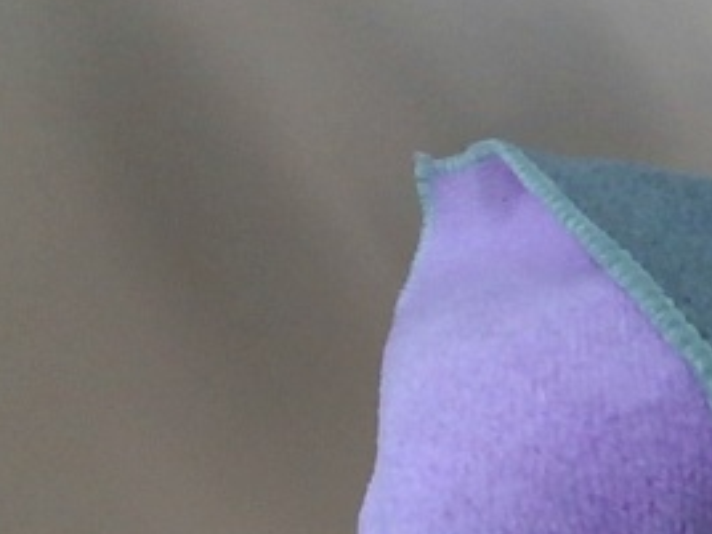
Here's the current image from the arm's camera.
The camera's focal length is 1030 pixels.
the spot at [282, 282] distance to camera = 483 millimeters
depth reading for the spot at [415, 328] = 162 millimeters
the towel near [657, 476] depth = 135 millimeters
